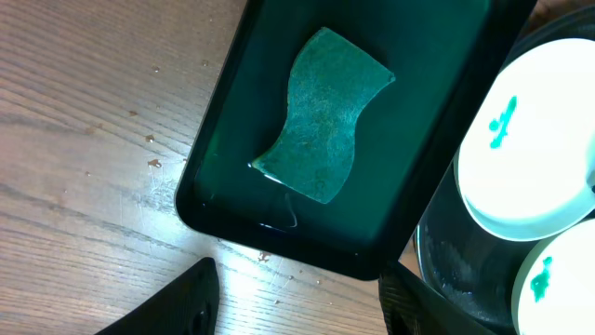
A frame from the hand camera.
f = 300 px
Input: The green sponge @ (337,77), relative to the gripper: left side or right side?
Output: Right.
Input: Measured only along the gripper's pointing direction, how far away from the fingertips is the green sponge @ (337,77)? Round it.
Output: 6 inches.
